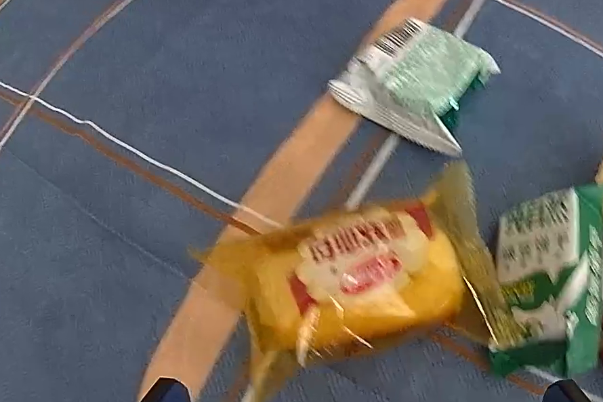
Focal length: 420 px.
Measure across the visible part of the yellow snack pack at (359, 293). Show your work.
Real size ≈ 9.2 cm
Opposite edges: (250, 331), (487, 250)
Size in pixels = √((487 − 250)² + (331 − 250)²) = 250 px
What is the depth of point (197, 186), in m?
0.18
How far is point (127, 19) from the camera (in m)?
0.22
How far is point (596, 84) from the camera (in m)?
0.22
